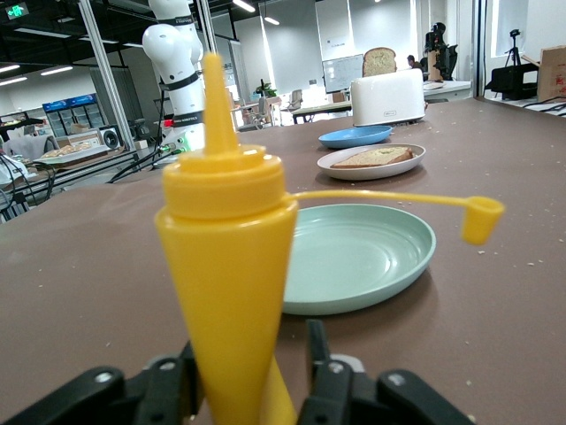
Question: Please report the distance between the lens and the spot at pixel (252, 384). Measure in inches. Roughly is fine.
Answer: 4

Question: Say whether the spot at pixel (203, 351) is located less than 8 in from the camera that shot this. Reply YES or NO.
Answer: YES.

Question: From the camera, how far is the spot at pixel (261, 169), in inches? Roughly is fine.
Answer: 3

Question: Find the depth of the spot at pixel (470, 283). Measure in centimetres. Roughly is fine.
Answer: 27

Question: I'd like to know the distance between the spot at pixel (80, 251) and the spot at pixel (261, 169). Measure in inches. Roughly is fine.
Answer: 20

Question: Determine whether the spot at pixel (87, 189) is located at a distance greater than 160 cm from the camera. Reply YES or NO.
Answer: NO.

